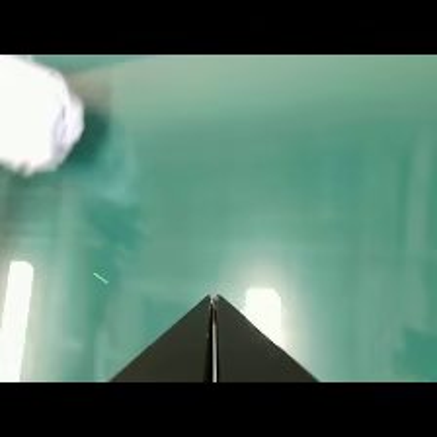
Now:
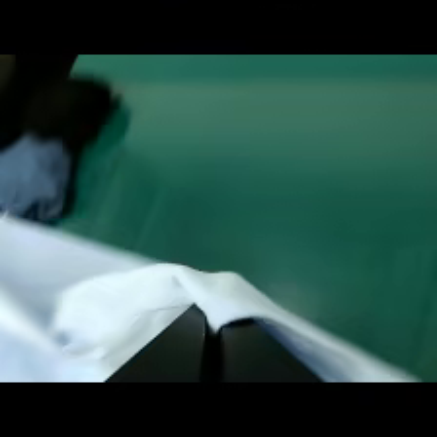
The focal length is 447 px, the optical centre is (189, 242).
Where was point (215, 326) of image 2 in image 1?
moved
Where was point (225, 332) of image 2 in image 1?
on the gripper
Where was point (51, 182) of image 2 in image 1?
out of view
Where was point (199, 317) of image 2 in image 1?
on the gripper
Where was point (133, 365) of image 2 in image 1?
on the gripper
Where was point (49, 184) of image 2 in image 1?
out of view
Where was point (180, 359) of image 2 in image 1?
on the gripper
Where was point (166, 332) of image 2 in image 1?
on the gripper
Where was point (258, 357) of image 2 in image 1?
on the gripper
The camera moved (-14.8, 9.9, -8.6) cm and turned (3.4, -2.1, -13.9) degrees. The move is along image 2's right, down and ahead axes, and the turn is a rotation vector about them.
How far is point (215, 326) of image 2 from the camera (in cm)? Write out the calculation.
Same point in image 1: it moved, so can't triangulate
Estimated depth ≈ 13.8 cm
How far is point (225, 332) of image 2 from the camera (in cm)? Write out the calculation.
Same point in image 1: it moves with the camera, so can't triangulate
Estimated depth ≈ 13.3 cm
